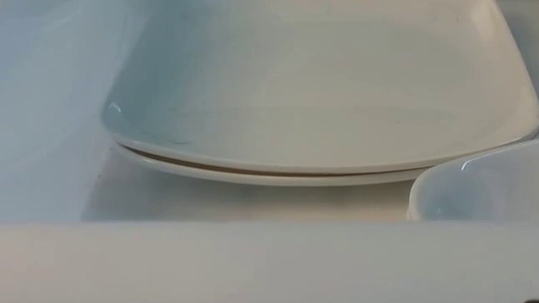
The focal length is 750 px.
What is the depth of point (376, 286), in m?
0.125
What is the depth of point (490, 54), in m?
0.478
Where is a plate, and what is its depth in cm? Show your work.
Position in the image: (299, 79)
Edge pixels: (116, 78), (528, 74)
Size in the image = √((528 − 116)² + (78 − 74)²) = 412 px
Physical size ≈ 24.1 cm
Distance from the camera = focal length × physical size ÷ size in the image = 750 × 24.1 ÷ 412 = 43.9 cm
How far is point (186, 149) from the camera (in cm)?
40.8
